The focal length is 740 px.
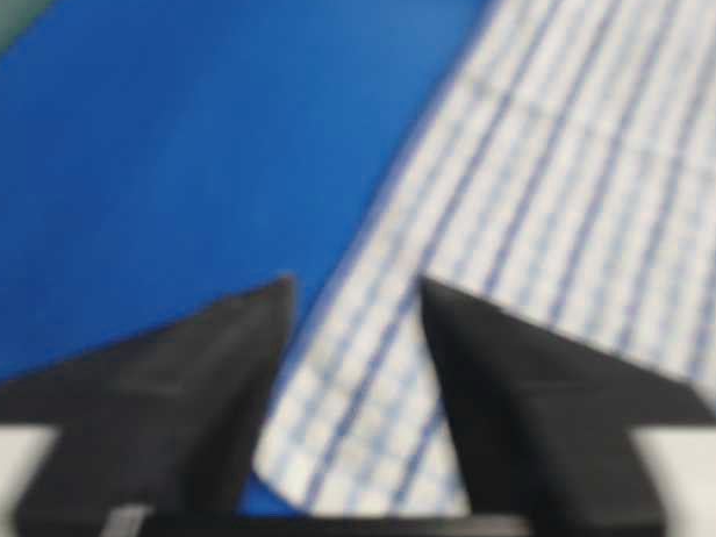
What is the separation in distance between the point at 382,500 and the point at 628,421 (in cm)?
17.8

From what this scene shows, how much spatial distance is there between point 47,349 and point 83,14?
0.984 feet

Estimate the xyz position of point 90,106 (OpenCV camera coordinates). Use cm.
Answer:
(-12.1, -7.3, 33.0)

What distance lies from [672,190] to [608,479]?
25.7 cm

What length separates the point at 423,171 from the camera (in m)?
0.32

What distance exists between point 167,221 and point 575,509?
249 millimetres

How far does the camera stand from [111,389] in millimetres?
102

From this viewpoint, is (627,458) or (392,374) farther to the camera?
(392,374)

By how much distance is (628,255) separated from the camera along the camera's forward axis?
30.6 cm

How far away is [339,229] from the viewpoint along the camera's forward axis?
0.31 m

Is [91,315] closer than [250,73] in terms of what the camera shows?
Yes

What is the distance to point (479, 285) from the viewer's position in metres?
0.30

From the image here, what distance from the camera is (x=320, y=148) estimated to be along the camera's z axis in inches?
12.87

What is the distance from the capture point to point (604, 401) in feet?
0.32

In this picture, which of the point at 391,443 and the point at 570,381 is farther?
the point at 391,443

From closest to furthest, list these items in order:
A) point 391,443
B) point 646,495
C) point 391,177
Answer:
1. point 646,495
2. point 391,443
3. point 391,177

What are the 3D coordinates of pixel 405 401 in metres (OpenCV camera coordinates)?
(0.017, 0.049, 0.274)

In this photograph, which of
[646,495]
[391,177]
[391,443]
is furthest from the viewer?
[391,177]

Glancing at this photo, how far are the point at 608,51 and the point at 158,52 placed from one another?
0.718 ft

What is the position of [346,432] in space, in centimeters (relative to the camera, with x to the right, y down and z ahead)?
(-0.4, 5.9, 26.7)

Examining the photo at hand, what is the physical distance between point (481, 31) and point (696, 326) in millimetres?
176

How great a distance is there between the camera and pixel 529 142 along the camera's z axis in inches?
13.13

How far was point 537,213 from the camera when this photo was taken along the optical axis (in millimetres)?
315
